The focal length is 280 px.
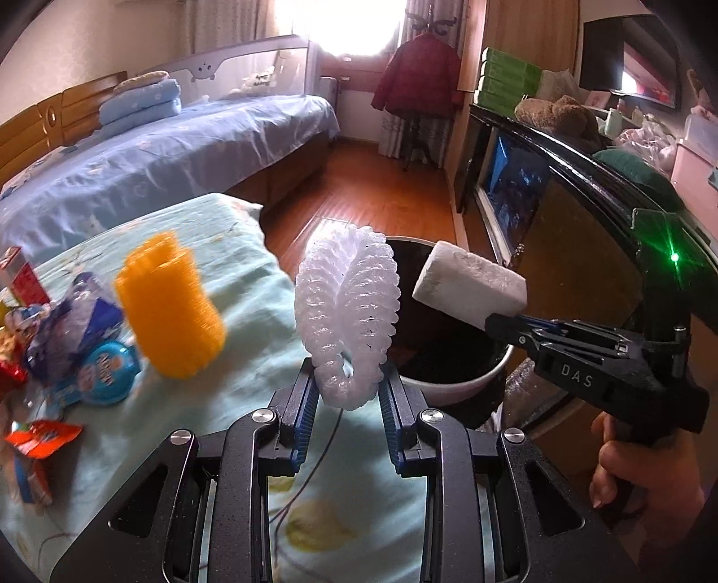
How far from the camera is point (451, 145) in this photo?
1663mm

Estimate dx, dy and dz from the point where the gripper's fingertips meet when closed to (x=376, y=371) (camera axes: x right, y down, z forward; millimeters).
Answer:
(12, -5, -28)

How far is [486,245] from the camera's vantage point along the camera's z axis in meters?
0.76

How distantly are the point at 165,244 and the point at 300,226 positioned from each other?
1104 mm

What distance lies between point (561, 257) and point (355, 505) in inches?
17.17

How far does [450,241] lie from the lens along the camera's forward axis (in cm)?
122.6

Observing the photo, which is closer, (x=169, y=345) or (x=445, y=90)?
(x=169, y=345)

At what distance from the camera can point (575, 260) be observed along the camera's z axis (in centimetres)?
29.7

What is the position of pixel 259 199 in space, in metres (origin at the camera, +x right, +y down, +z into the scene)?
(-0.340, -0.378, 1.018)

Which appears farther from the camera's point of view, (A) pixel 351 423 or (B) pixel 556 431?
(B) pixel 556 431

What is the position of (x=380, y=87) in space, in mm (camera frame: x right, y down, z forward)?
(261, -1531, 1620)

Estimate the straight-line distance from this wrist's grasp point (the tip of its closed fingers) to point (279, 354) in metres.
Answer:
0.06

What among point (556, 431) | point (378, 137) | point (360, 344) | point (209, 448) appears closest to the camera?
point (209, 448)

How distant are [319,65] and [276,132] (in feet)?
2.97

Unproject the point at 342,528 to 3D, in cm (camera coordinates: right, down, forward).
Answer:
(-0.1, 11.3, 9.9)

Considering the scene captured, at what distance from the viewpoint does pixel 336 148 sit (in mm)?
2151

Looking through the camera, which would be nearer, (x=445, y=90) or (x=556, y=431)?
(x=556, y=431)

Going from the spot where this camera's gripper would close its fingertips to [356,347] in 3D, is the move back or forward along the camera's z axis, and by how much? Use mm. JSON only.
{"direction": "back", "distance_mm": 24}

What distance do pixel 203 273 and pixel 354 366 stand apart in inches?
7.17

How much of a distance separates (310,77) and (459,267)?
1.79 metres

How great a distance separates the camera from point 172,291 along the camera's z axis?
12.0 centimetres

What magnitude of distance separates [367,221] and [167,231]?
1.08 metres

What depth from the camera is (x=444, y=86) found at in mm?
1385

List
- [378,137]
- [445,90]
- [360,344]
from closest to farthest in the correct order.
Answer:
[360,344]
[445,90]
[378,137]

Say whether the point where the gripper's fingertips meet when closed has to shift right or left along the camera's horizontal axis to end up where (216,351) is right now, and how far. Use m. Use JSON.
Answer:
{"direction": "left", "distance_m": 0.074}

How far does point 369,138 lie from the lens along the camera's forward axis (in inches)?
88.02

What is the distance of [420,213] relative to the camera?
140.2 cm
